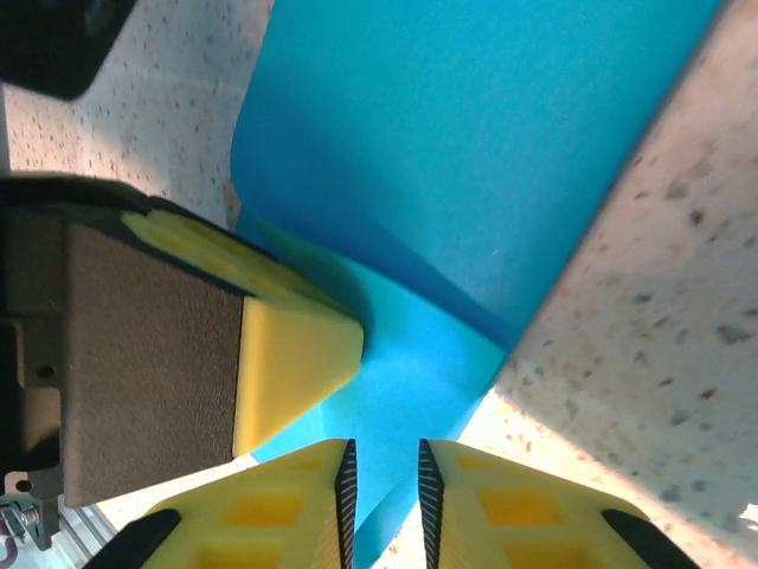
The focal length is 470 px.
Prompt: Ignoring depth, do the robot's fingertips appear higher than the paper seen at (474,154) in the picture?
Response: No

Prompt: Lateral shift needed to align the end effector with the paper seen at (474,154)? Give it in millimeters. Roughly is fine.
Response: Right: 19 mm

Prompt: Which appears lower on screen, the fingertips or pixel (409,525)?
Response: Pixel (409,525)

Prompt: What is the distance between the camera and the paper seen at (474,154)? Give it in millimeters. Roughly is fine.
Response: Around 100 mm

